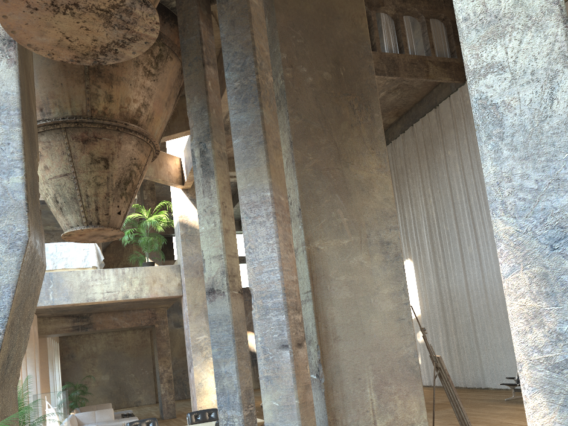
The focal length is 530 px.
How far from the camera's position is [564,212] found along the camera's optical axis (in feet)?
5.44

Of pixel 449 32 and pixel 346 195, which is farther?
pixel 449 32

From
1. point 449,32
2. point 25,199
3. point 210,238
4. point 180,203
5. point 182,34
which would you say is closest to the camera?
point 25,199

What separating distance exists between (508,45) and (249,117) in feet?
9.85

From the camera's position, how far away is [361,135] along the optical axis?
5800 mm

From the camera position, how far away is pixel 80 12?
9.70 ft

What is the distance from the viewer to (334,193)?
18.0 feet

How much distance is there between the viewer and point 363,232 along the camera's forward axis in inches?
216

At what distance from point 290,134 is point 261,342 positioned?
227cm

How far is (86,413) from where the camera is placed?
1531 centimetres

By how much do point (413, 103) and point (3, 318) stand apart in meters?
16.2

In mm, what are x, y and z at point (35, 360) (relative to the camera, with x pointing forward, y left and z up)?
(15009, 7241, -4270)

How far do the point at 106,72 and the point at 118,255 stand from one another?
21833 mm

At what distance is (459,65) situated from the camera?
52.3 feet

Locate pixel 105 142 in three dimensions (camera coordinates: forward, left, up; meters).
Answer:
(6.93, 2.27, 0.89)

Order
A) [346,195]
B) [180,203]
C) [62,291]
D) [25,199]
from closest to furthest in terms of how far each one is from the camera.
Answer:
[25,199], [346,195], [62,291], [180,203]

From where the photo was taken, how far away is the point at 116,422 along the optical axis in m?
14.8

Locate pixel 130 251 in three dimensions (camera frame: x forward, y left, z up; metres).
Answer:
(27.57, 8.01, -2.00)

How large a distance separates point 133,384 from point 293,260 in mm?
23939

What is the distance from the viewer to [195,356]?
1119 cm

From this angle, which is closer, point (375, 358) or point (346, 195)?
point (375, 358)

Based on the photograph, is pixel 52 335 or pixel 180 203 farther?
pixel 52 335

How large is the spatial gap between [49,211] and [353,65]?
422 inches
